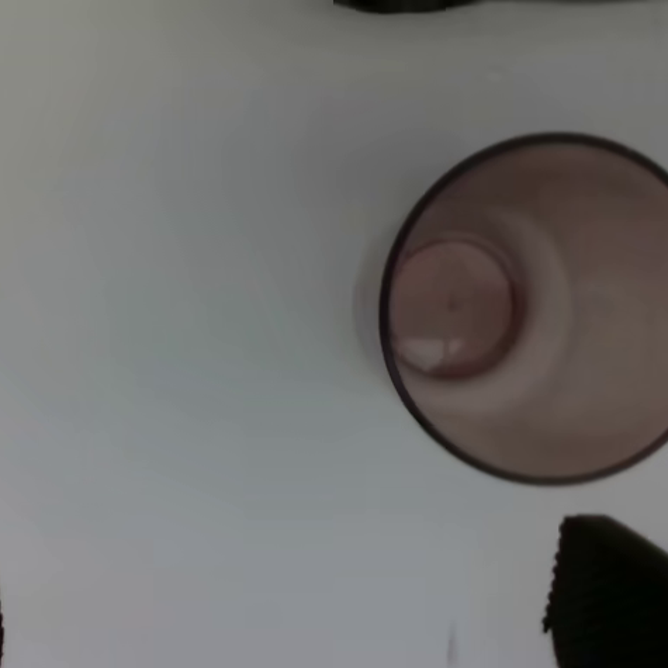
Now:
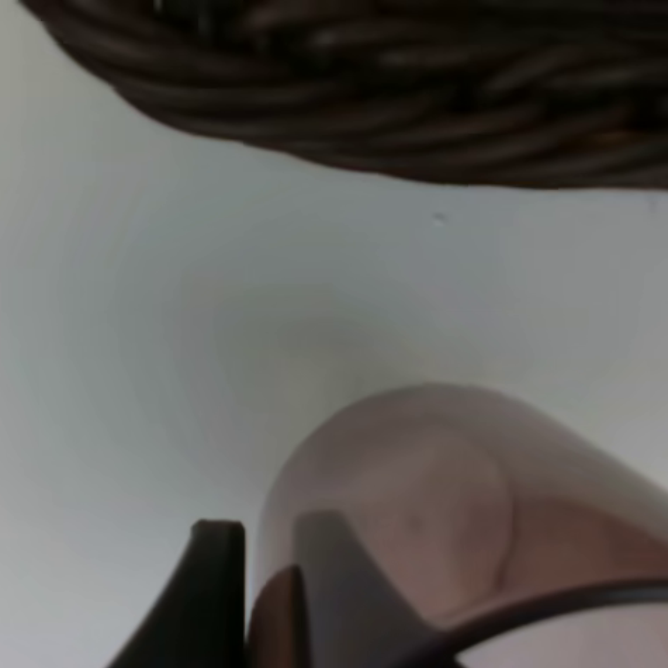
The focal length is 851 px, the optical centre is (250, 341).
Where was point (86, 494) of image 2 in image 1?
[260, 299]
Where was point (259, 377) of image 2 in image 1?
[369, 202]
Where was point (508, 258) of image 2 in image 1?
[542, 89]
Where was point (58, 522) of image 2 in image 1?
[244, 321]
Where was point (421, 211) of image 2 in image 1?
[472, 64]
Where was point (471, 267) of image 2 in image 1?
[515, 100]
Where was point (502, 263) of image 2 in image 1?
[538, 93]
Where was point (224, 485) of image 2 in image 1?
[354, 283]
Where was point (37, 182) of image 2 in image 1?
[201, 87]
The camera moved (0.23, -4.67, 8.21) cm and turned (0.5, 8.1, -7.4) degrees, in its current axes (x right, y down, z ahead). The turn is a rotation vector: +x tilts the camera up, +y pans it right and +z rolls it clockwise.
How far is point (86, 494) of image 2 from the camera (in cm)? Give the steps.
In image 1: (260, 299)
Lens distortion: small
With the camera's turn undone = (260, 299) rotated by (-0.5, -8.1, 7.4) degrees = (144, 300)
Disparity in y = 300 - 494 = -194 px
Pixels from centre = 300 - 341 = -41 px
Depth = (focal length * move down - pixels from centre * move ahead) / disparity = (851 * (-4.67) - (-41) * 8.21) / (-194) = (-3974.17 - (-336.61)) / (-194) = -3637.56 / (-194) = 18.8 cm
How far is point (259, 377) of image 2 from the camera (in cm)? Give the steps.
In image 1: (369, 202)
Lens distortion: small
With the camera's turn undone = (369, 202) rotated by (-0.5, -8.1, 7.4) degrees = (264, 220)
Disparity in y = 220 - 377 = -157 px
Pixels from centre = 220 - 341 = -121 px
Depth = (focal length * move down - pixels from centre * move ahead) / disparity = (851 * (-4.67) - (-121) * 8.21) / (-157) = (-3974.17 - (-993.41)) / (-157) = -2980.76 / (-157) = 19.0 cm
